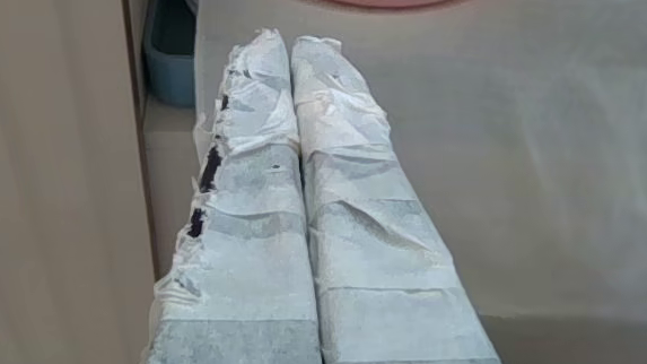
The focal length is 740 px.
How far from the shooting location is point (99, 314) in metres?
0.526

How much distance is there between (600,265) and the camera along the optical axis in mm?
505

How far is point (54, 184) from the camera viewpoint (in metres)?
0.410

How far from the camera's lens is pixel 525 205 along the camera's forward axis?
461 millimetres

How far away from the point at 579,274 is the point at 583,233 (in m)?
0.041

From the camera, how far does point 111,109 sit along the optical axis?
1.205ft

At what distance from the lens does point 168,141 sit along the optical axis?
16.38 inches

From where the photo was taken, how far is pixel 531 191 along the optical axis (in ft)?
1.488

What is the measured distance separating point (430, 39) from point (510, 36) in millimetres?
47

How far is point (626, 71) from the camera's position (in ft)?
1.381

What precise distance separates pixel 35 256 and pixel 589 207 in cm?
34.5

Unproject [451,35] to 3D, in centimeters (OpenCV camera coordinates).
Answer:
(6.9, -8.1, 40.8)

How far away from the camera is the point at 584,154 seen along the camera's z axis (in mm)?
439

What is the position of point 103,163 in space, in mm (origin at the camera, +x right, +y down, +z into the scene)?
(-122, -10, 398)

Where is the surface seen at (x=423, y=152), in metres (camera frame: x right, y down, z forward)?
(0.055, -0.018, 0.426)
